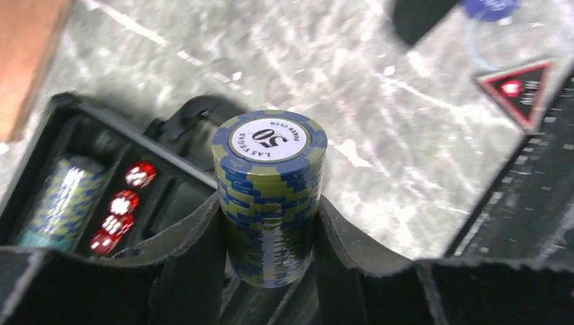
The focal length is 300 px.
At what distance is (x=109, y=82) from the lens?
297 millimetres

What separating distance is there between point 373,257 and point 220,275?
0.05 meters

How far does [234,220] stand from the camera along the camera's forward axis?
10.6 centimetres

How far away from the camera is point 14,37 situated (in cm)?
28.9

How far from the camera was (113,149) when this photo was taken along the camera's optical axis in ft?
0.90

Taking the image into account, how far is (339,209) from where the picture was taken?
11.33 inches

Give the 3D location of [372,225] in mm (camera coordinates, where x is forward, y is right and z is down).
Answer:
(286, 82, 60)

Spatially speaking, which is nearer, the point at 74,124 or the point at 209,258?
the point at 209,258

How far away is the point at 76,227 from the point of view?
0.890 ft

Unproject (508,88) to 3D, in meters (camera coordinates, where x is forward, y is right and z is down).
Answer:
(0.264, 0.196, -0.065)

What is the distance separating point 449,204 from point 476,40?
152 millimetres

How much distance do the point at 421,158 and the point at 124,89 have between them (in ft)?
0.97

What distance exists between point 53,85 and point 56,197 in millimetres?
122

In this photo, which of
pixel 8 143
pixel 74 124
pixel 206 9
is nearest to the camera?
pixel 74 124

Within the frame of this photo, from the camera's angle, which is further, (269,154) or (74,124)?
(74,124)

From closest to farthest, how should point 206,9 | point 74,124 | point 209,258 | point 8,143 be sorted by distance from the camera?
point 209,258
point 74,124
point 206,9
point 8,143

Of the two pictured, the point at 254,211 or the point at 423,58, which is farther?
the point at 423,58

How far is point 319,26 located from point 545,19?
7.86 inches

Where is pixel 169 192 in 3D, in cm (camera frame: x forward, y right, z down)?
(28.4, -11.2, 2.8)

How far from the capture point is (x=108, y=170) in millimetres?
272

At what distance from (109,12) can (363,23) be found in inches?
9.70

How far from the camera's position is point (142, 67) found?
0.29m

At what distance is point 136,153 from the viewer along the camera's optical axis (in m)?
0.27
